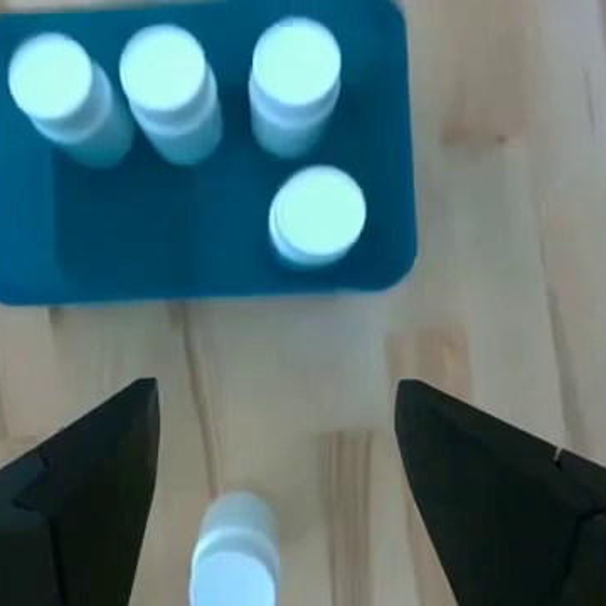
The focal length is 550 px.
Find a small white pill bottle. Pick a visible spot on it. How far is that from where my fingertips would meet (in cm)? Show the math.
Where the fingertips would meet: pixel (280, 403), depth ≈ 11.0 cm
Small white pill bottle: pixel (59, 83), depth ≈ 22.3 cm
Forward = object depth - fingertip depth = 22.3 - 11.0 = 11.3 cm
Right of the fingertips ≈ -8.0 cm
Down from the fingertips ≈ -11.2 cm
Distance = sqrt(forward^2 + right^2 + down^2) = sqrt(11.3^2 + (-8.0)^2 + (-11.2)^2) = 17.8 cm
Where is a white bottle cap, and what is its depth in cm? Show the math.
Location: (234, 558)
Edges: (196, 549), (276, 549)
Size in the image = 276 - 196 = 80 px
Real size ≈ 3.5 cm
Depth = focal length * real size / size in the image = 550 * 3.5 / 80 = 24.1 cm
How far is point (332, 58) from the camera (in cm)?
21.6
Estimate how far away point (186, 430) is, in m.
0.29
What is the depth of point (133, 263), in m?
0.29
